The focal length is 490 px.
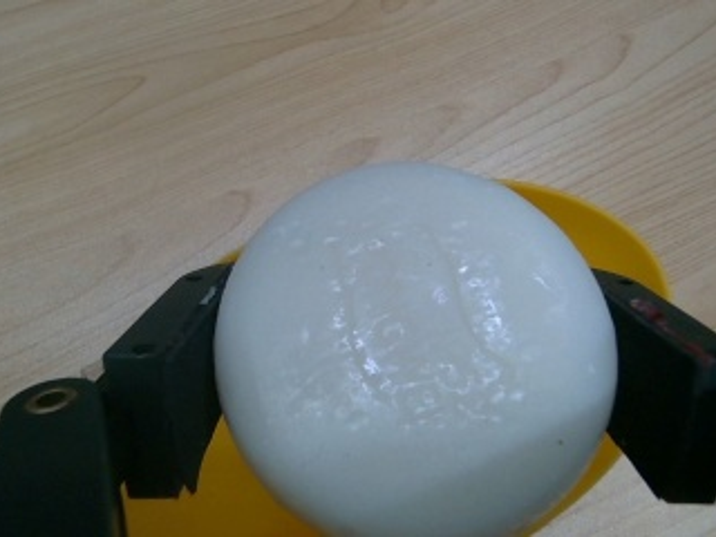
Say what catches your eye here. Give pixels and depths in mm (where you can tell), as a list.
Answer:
- ball (415, 347): 64 mm
- dish (611, 240)

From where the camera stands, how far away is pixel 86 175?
0.169m

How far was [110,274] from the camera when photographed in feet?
0.521

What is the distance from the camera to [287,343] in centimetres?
6.5

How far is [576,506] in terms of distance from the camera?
0.144 metres

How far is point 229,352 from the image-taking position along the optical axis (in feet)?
0.224

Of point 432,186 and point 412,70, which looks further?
point 412,70

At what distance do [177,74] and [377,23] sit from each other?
0.081 metres

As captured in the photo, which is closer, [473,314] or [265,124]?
[473,314]

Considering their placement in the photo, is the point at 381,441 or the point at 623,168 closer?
the point at 381,441

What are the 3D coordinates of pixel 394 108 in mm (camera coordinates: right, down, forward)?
(14, -61, 184)

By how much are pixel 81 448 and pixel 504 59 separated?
19.5 cm

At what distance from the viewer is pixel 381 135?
0.590 feet

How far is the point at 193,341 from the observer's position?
0.233ft

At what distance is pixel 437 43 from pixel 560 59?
5.0 centimetres

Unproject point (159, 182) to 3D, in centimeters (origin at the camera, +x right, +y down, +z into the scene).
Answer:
(-7.0, -3.0, 17.0)

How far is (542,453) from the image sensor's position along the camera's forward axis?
0.061m

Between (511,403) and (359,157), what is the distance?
13.0cm
